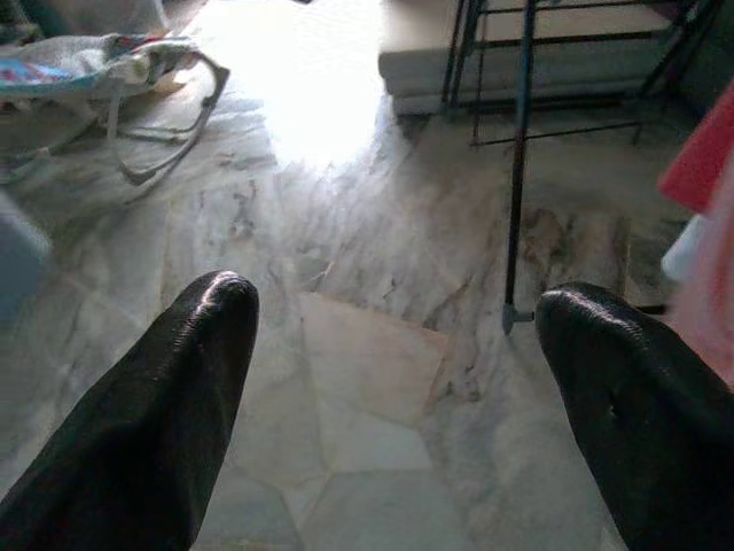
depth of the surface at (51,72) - 118.9 centimetres.
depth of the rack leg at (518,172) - 72.1 centimetres.
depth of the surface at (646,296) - 88.0 centimetres.
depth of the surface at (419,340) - 85.5 centimetres.
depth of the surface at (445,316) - 88.4 centimetres.
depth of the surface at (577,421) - 8.6 centimetres.
